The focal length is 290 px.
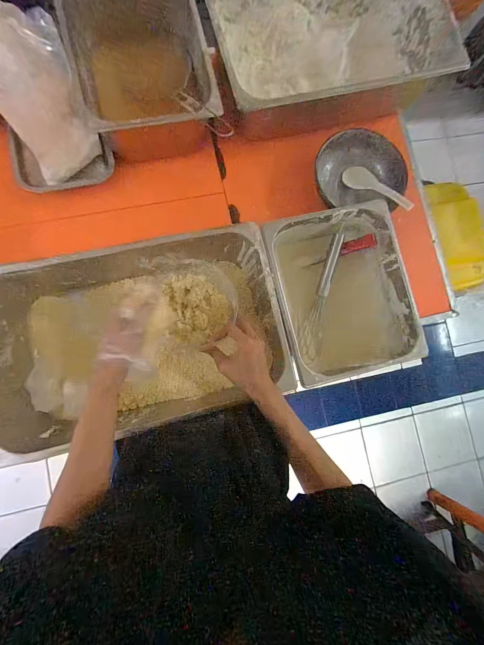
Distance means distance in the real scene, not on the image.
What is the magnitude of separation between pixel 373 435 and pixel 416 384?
1.572ft

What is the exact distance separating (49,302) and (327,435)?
145.8cm

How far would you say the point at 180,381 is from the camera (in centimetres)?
62.8

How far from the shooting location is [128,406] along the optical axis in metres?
0.61

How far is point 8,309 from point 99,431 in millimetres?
380

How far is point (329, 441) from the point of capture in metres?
1.60

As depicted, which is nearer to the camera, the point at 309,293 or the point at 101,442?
the point at 101,442

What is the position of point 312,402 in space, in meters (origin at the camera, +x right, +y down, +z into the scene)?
(0.379, 0.425, 1.567)

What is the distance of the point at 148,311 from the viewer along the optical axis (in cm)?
40.8

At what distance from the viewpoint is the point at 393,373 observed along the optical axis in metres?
1.58

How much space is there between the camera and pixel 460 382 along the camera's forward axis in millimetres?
1466

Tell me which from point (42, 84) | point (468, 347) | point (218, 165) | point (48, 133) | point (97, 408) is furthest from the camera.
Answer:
point (468, 347)

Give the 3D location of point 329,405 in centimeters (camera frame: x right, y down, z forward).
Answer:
(45.9, 43.7, 154.7)

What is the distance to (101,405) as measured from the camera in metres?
0.39

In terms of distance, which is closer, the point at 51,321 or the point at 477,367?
the point at 51,321

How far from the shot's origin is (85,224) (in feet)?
2.49

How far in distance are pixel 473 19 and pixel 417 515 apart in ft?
6.63

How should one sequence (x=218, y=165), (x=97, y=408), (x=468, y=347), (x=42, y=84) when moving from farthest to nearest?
(x=468, y=347), (x=218, y=165), (x=42, y=84), (x=97, y=408)

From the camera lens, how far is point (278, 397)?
18.95 inches

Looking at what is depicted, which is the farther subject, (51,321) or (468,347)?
(468,347)

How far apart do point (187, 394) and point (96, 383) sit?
0.828 feet

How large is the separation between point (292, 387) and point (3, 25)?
2.440ft

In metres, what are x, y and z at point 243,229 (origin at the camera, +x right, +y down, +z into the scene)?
(0.002, -0.174, 0.550)
